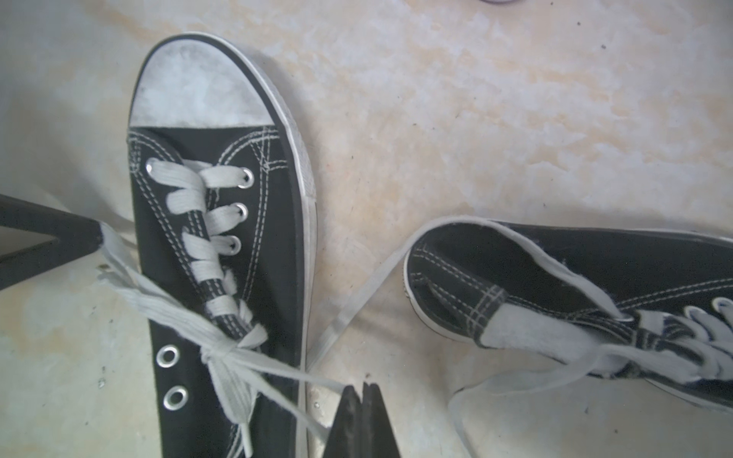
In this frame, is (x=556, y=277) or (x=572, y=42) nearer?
(x=556, y=277)

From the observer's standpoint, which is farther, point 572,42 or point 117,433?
point 572,42

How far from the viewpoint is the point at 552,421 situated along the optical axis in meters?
0.148

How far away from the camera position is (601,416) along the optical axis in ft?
0.491

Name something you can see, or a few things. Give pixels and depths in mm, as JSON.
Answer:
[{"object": "knot", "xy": [221, 349], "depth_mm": 105}]

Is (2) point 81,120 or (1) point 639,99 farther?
(1) point 639,99

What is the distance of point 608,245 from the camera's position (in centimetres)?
13.6

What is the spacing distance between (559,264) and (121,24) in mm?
285

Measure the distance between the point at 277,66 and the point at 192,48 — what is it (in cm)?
5.2

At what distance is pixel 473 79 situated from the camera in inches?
6.71

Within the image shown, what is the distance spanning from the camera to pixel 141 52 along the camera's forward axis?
16.1cm

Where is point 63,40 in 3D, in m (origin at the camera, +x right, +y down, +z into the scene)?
(-0.184, -0.115, 0.159)

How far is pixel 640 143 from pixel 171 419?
0.305 metres

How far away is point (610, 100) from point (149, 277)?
0.291 m

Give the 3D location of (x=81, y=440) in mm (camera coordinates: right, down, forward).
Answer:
(-149, 99, 136)

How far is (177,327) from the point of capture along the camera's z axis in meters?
0.109

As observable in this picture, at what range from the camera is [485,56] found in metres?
0.173

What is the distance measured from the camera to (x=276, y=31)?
0.167 meters
